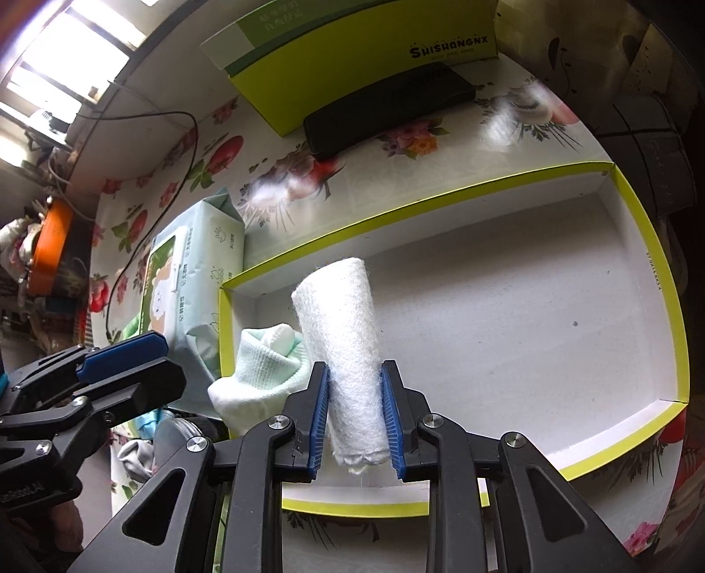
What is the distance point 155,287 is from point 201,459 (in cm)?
16.1

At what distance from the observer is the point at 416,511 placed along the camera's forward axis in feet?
0.327

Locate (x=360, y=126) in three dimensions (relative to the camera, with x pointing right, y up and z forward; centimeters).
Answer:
(0.7, 15.1, 20.2)

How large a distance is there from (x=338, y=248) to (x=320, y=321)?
5.4 cm

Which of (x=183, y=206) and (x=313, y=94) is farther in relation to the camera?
(x=183, y=206)

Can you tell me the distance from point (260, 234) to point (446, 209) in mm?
159

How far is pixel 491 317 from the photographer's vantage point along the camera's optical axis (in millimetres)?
136

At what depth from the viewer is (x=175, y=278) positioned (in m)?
0.160

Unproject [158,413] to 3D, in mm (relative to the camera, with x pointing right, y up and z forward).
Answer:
(-176, -103, 183)

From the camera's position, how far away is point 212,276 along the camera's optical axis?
17.5 centimetres

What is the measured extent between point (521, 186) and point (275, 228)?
0.188 metres

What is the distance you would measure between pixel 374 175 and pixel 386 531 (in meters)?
0.257

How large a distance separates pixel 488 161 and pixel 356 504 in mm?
237

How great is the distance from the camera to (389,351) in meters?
0.156

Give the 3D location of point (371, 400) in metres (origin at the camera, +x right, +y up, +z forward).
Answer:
(0.008, -0.044, 0.111)

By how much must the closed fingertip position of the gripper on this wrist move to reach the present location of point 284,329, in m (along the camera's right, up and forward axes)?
(-0.039, 0.020, 0.020)

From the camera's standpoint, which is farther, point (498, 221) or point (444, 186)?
point (444, 186)

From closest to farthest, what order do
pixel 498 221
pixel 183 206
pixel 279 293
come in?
pixel 498 221 < pixel 279 293 < pixel 183 206

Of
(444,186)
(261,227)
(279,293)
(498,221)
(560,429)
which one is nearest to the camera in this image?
(560,429)

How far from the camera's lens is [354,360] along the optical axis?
11.5 centimetres

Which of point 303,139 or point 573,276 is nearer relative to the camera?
point 573,276

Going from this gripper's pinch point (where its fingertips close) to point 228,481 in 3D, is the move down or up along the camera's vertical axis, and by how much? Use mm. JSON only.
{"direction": "down", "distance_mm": 19}

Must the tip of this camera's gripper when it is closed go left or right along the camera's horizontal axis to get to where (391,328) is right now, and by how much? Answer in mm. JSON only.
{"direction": "right", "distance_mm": 22}

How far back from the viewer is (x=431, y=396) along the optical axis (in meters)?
0.139

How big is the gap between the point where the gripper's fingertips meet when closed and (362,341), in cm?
2.1

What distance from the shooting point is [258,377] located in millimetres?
135

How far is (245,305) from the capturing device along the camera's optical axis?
0.195m
